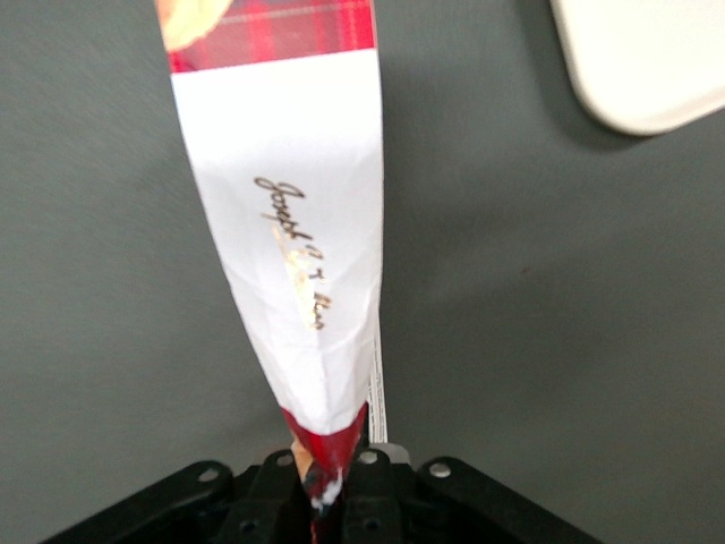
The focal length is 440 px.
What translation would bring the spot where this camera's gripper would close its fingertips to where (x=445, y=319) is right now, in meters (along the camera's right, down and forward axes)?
(0.049, -0.033, 0.040)

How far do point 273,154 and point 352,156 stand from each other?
15 mm

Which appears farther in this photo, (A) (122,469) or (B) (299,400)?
(A) (122,469)

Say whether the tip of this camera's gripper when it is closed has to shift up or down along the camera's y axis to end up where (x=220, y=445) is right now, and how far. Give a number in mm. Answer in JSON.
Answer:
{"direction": "down", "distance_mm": 29}

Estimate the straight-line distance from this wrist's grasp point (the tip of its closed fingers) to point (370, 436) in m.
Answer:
0.048

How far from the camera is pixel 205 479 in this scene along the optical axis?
106 millimetres

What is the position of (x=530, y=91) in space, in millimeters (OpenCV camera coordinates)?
(68, -77, 179)

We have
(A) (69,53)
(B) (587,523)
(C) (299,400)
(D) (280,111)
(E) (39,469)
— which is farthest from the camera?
(B) (587,523)

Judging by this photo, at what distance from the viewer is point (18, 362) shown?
0.193 meters

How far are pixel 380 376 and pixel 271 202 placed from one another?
5.39 inches

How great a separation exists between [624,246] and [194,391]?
0.687ft

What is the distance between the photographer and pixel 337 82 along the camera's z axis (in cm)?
8.0

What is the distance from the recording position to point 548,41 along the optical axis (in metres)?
0.175

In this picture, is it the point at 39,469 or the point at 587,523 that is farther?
the point at 587,523

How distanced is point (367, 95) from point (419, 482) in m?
0.088

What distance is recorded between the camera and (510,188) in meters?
0.189

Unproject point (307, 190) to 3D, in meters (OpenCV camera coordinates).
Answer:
(-0.011, -0.017, 0.085)

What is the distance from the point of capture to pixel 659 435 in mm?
230

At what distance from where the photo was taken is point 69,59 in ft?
0.538

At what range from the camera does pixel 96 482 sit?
0.696ft

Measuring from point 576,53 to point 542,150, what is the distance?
0.124 feet

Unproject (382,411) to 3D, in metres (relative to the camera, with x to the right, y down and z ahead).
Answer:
(0.008, 0.064, 0.210)

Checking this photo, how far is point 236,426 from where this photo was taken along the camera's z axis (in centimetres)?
21.0

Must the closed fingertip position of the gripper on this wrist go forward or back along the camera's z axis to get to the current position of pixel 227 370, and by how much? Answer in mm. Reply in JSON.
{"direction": "forward", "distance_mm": 38}

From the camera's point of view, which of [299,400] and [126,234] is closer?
[299,400]

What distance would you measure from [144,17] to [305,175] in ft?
0.429

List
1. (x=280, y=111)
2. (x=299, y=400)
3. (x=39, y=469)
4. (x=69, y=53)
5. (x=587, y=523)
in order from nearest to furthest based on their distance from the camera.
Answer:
(x=280, y=111) → (x=299, y=400) → (x=69, y=53) → (x=39, y=469) → (x=587, y=523)
